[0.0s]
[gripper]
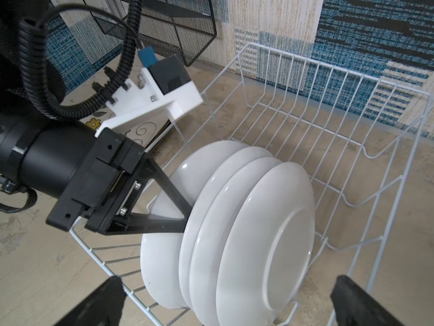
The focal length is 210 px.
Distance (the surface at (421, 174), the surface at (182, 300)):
44.7 cm
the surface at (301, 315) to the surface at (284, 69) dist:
47.7 cm
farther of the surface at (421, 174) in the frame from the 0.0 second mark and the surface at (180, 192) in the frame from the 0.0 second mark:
the surface at (421, 174) in the frame from the 0.0 second mark
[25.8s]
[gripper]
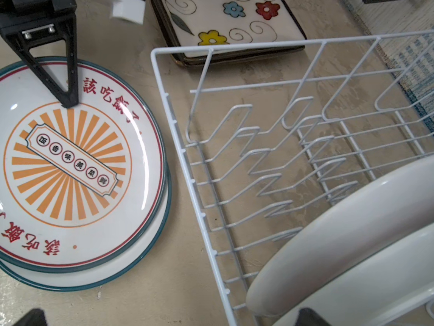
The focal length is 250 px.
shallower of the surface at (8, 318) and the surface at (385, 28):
the surface at (8, 318)
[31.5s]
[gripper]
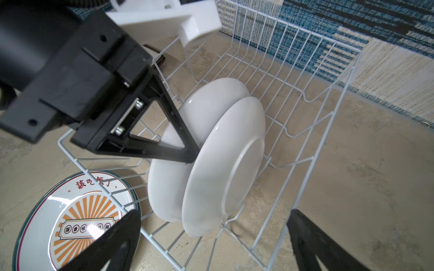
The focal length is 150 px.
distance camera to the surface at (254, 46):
49.7 cm
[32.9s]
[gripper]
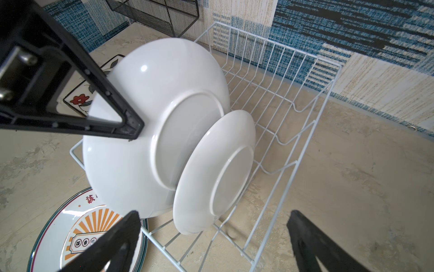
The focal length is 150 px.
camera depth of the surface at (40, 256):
27.1 cm
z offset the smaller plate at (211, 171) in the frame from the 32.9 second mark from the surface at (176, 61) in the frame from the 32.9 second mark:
2.2 cm
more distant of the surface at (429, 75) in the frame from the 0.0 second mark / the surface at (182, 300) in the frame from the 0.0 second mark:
the surface at (429, 75) in the frame from the 0.0 second mark
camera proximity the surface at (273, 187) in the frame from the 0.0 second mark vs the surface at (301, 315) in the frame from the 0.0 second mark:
the surface at (273, 187) in the frame from the 0.0 second mark
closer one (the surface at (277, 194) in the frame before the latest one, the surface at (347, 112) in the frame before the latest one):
the surface at (277, 194) in the frame before the latest one
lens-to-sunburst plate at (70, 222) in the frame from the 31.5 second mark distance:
28.4 cm
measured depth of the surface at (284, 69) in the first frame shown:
52.4 cm
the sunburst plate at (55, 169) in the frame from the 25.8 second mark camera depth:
24.3 cm
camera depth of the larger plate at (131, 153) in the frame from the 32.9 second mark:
12.6 cm
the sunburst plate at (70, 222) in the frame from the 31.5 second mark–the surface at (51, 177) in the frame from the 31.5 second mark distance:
11.6 cm
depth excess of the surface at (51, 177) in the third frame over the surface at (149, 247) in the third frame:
5.6 cm
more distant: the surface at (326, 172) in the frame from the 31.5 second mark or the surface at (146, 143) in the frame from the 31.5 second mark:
the surface at (326, 172) in the frame from the 31.5 second mark
